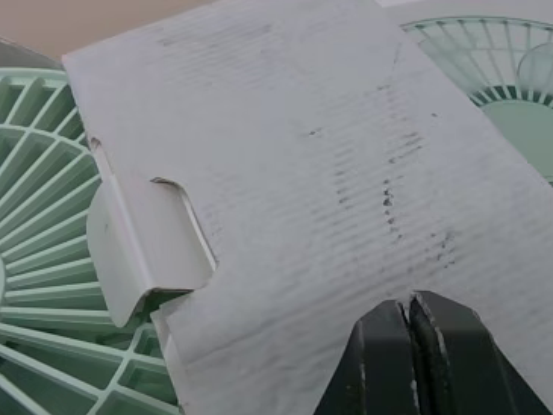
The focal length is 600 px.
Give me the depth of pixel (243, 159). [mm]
126 millimetres

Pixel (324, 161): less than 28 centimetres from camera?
Yes

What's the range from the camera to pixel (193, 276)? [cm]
10.6 centimetres

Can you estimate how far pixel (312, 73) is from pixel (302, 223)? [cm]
4.5 centimetres

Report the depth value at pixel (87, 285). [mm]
121 millimetres

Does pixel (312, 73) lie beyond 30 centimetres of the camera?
No

